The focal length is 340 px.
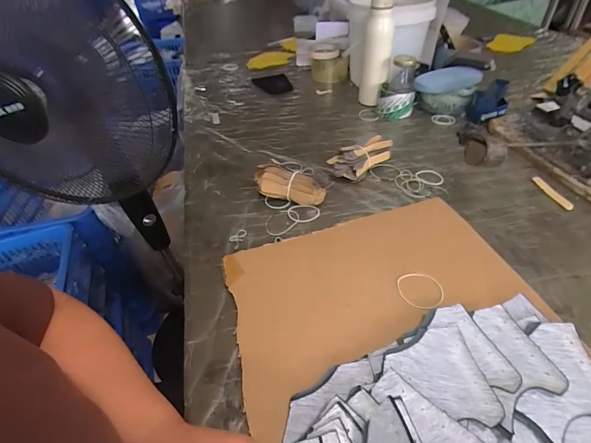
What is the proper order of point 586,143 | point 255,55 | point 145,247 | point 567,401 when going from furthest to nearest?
point 255,55
point 145,247
point 586,143
point 567,401

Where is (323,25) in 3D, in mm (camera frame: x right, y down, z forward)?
(90, -620, 1082)

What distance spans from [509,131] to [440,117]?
144 millimetres

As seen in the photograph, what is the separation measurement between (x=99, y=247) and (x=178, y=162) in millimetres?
580

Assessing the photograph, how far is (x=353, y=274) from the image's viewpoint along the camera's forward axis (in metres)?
0.461

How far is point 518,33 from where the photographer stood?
3.700ft

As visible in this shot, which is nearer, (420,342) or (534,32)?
(420,342)

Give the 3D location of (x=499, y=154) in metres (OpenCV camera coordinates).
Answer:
(0.304, -0.099, 0.510)

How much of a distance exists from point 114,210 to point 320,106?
1.965 feet

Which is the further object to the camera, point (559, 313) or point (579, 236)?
point (579, 236)

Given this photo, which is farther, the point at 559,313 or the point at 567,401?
the point at 559,313

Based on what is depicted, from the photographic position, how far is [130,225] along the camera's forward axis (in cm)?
92.8

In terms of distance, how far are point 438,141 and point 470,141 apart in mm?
191

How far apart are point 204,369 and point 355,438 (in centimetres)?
17.5

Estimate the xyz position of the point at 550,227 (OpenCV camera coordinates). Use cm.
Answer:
(38.6, 1.0, 51.7)

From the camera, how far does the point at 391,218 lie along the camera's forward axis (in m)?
0.536

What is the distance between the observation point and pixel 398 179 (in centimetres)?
62.5

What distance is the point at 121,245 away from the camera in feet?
3.394

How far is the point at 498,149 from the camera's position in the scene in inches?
19.95

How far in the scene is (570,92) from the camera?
1.876 feet

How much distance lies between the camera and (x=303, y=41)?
3.469 ft

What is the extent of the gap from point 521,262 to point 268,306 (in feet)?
1.156

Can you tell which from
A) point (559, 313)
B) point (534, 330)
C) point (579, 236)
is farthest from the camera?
point (579, 236)
